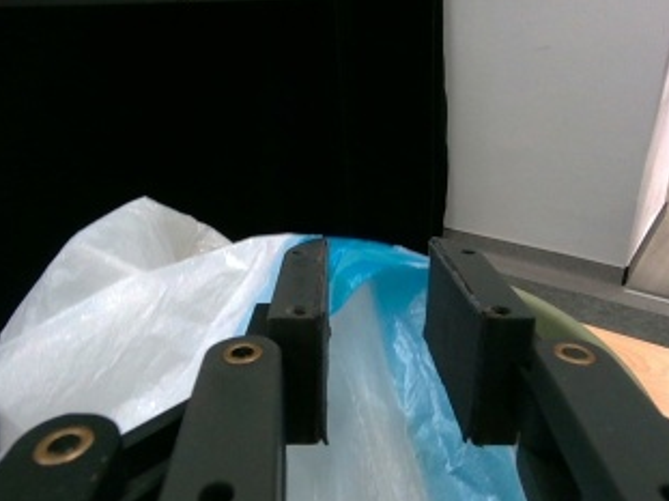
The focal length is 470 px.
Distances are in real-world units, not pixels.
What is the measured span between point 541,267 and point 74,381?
1.950 meters

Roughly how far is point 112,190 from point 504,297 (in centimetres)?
116.6

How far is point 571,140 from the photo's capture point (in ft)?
5.426

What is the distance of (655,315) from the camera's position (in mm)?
1554

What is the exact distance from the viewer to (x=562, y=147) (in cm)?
167.8

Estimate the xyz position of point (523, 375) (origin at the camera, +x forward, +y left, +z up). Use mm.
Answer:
(77, -31, -21)

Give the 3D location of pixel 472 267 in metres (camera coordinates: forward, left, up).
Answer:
(0.100, -0.030, -0.004)

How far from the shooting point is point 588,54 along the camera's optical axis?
59.91 inches

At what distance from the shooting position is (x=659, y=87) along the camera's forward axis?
1.445 metres

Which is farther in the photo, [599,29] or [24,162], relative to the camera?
[599,29]

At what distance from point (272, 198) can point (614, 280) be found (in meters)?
1.281

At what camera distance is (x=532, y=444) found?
0.247 feet

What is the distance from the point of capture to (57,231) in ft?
3.374

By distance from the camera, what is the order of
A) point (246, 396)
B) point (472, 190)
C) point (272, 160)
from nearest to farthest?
point (246, 396), point (272, 160), point (472, 190)

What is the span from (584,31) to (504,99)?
1.088 feet

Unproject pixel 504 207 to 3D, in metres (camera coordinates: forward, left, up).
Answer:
(1.900, -0.695, 0.175)

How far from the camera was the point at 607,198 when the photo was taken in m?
1.652

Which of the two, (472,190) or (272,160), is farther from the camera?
(472,190)

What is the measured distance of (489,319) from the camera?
79 mm

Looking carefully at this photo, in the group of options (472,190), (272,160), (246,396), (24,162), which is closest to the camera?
(246,396)

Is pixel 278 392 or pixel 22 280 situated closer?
pixel 278 392

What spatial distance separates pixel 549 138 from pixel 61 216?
157.6cm

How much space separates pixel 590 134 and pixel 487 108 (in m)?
0.382
